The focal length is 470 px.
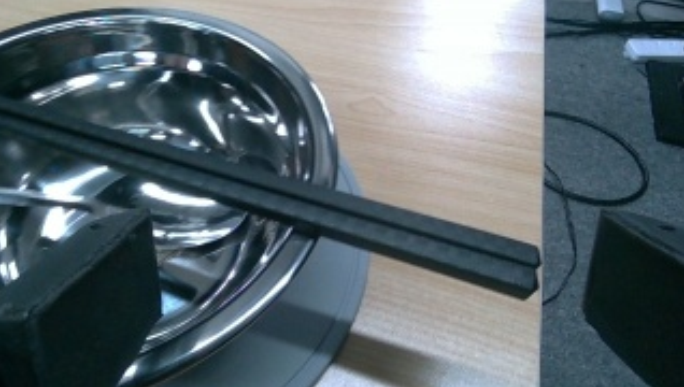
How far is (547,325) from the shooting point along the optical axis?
824 millimetres

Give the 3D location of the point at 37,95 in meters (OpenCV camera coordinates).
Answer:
(-0.108, -0.035, 0.162)

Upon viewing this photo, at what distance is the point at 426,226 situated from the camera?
111 millimetres

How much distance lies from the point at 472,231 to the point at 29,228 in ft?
0.467

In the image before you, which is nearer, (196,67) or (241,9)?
(196,67)

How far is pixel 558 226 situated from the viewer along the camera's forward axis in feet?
3.102

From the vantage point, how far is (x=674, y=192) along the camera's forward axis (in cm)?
101.7

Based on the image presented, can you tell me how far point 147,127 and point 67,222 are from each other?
0.044m

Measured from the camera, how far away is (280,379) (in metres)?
0.139

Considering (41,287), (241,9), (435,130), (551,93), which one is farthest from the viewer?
(551,93)

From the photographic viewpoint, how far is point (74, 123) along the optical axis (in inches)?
5.08

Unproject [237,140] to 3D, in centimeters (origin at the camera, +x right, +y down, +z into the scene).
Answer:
(-3.8, -1.9, 17.0)

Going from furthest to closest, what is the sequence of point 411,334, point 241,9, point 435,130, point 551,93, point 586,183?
point 551,93 > point 586,183 > point 241,9 > point 435,130 > point 411,334

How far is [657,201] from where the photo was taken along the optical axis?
99.8cm

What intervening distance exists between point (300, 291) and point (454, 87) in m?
0.130

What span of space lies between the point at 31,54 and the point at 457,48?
0.191 meters

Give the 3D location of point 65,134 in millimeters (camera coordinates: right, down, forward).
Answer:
(-78, -17, 129)

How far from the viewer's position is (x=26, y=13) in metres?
0.244

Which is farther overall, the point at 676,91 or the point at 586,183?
the point at 676,91

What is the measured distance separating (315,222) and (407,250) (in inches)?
0.90

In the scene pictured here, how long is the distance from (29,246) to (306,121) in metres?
0.101

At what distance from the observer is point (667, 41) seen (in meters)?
1.310
